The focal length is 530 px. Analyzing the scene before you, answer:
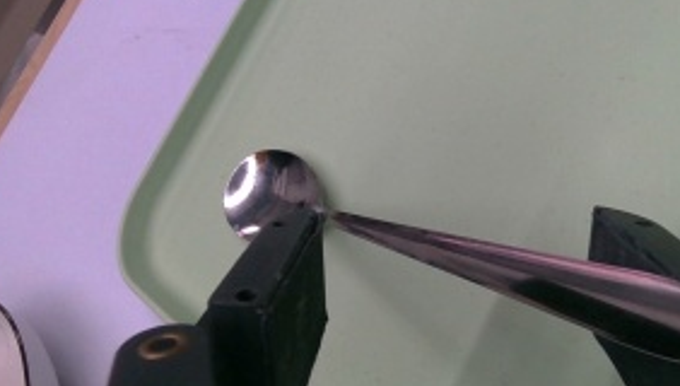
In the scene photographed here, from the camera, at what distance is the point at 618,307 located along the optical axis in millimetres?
68

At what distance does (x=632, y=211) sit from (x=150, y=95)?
9.64 inches

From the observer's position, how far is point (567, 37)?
0.513 ft

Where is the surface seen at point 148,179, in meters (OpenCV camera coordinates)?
(-0.083, -0.005, 0.242)

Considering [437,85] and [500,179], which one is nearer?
[500,179]

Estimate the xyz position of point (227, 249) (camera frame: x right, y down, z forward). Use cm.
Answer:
(-4.3, 2.2, 21.1)

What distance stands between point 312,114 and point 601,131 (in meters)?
0.11

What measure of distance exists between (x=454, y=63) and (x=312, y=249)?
10.4 centimetres

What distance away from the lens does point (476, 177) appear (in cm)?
15.8

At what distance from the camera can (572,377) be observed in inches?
4.80

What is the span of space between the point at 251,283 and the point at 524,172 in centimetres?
9.8

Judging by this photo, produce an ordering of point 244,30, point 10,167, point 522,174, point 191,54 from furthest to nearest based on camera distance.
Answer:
point 10,167, point 191,54, point 244,30, point 522,174

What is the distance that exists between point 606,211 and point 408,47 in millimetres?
115

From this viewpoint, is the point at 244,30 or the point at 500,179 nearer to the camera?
the point at 500,179

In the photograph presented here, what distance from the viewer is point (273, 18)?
24.9cm

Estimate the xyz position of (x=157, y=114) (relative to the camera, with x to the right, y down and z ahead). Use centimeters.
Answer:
(-9.1, -3.9, 28.0)

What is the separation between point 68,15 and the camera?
1.497 ft

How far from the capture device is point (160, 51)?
302 millimetres

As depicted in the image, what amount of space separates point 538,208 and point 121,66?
0.867ft

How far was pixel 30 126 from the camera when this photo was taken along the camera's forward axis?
36.1cm

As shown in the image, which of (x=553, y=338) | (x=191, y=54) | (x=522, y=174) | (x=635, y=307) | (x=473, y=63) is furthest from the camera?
(x=191, y=54)

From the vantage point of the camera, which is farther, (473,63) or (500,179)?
(473,63)

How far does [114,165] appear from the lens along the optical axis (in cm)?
28.7
